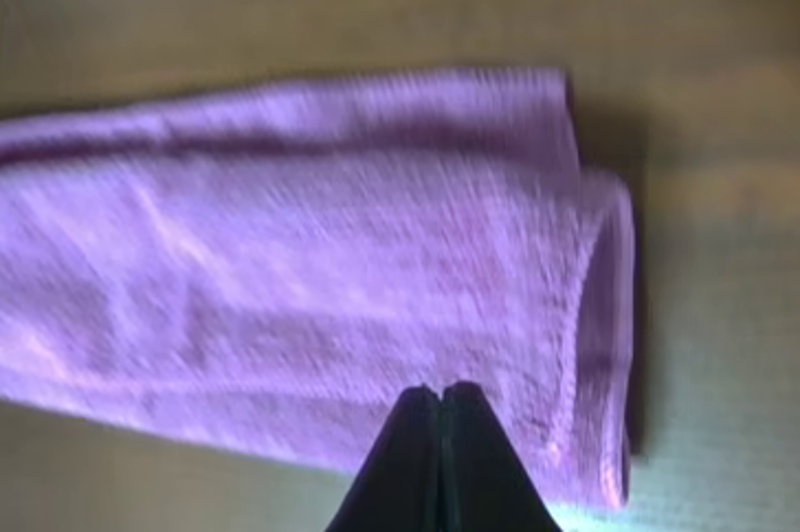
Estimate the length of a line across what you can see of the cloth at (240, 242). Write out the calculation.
Real span ≈ 12.3 cm
Endpoints: (240, 91), (240, 451)
Span in pixels = 451 − 91 = 360 px
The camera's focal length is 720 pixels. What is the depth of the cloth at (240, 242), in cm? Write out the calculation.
Depth = focal length × real span / span in pixels = 720 × 12.3 / 360 = 24.6 cm
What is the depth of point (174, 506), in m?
0.267
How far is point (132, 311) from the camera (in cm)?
25.5
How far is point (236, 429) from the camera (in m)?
0.241
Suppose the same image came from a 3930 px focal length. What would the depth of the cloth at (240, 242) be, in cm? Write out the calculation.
Depth = focal length × real span / span in pixels = 3930 × 12.3 / 360 = 134.3 cm
